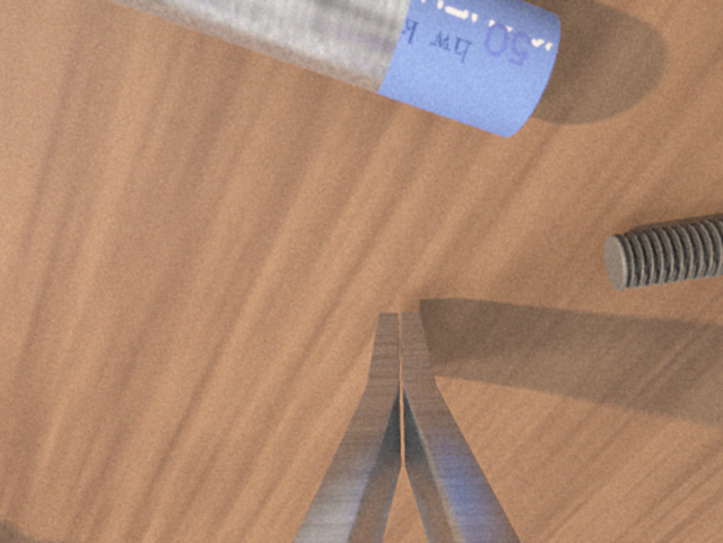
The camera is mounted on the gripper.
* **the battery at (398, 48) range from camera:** 9 centimetres
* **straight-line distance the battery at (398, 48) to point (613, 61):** 5 centimetres
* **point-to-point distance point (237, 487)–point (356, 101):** 11 centimetres
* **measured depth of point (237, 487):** 17 centimetres
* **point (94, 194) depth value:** 12 centimetres
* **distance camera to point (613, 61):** 11 centimetres
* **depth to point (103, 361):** 14 centimetres
